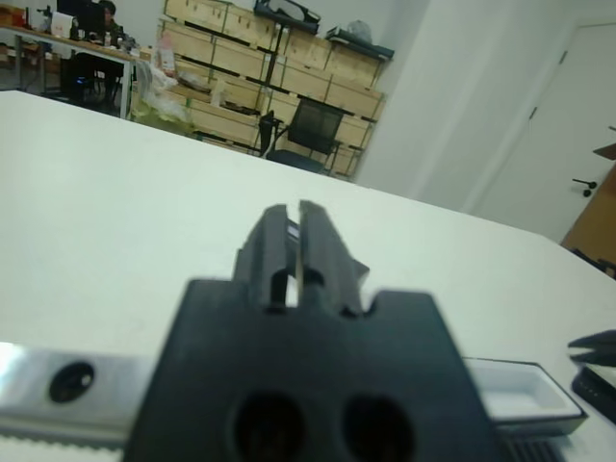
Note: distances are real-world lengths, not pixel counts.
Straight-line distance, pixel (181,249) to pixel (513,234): 843mm.
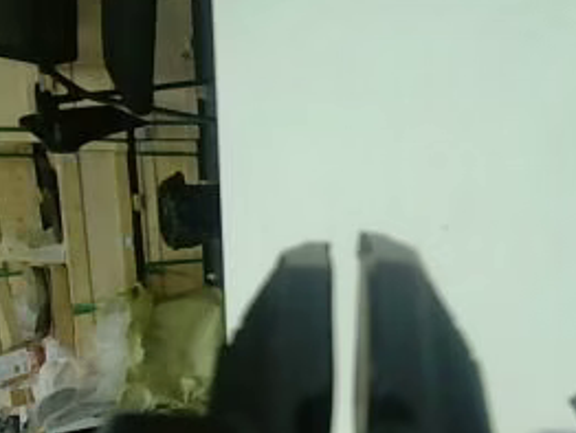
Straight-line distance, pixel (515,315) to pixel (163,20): 2586mm.
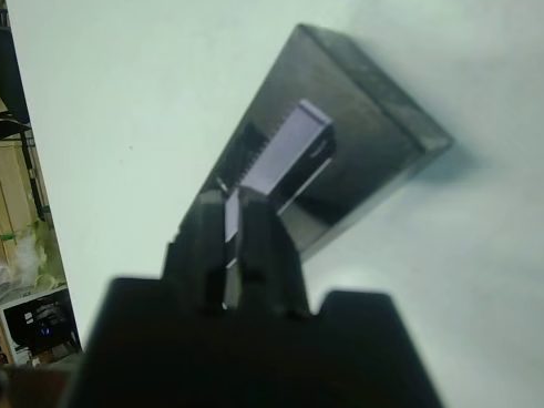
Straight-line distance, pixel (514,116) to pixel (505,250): 38mm.
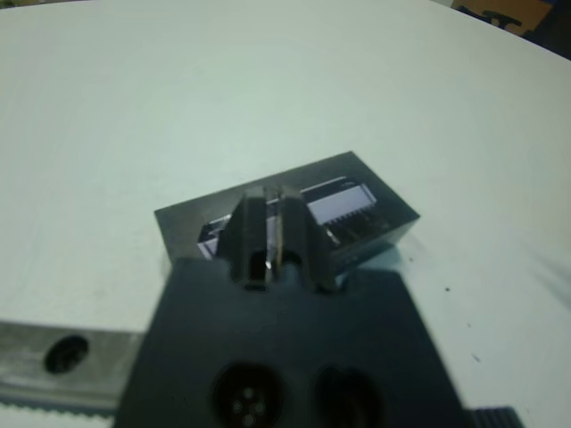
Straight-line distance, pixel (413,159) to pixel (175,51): 257mm.
